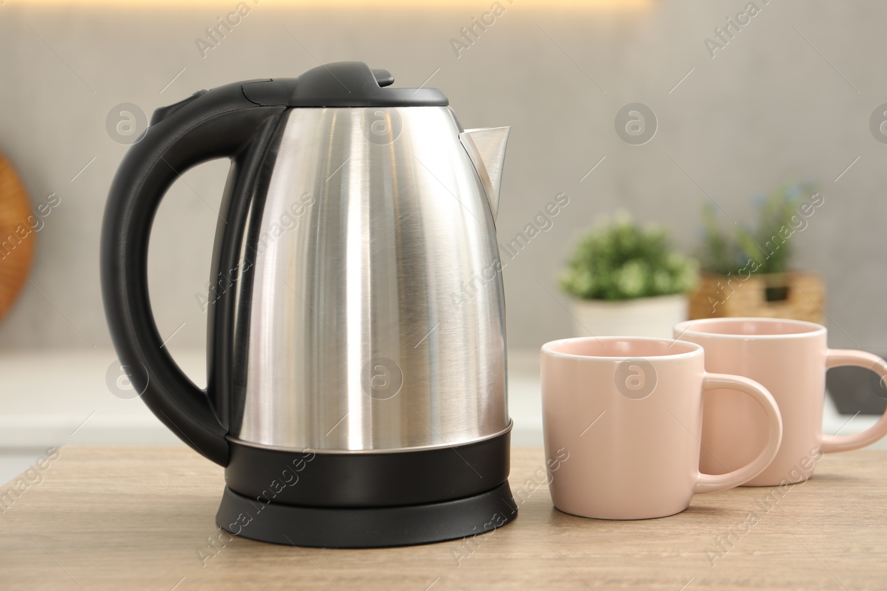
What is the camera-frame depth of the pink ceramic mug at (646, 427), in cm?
134.1
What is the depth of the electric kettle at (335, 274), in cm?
131.7
